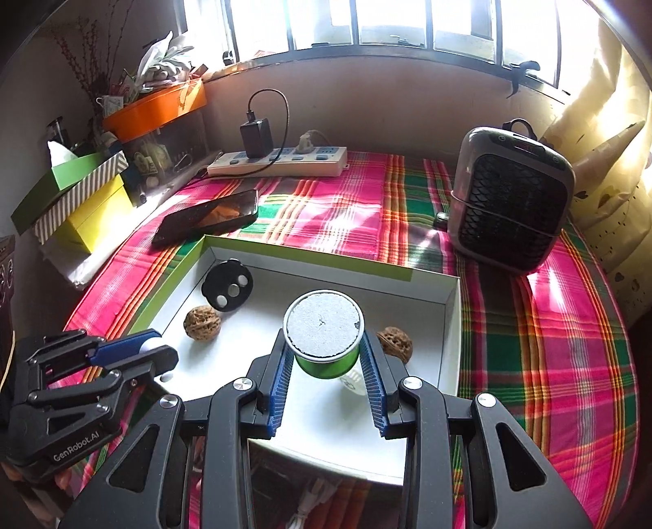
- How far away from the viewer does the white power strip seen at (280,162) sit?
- 0.376 metres
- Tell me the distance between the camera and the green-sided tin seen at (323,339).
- 0.098 metres
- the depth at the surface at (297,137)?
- 0.499 metres
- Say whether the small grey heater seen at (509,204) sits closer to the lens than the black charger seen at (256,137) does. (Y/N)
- Y
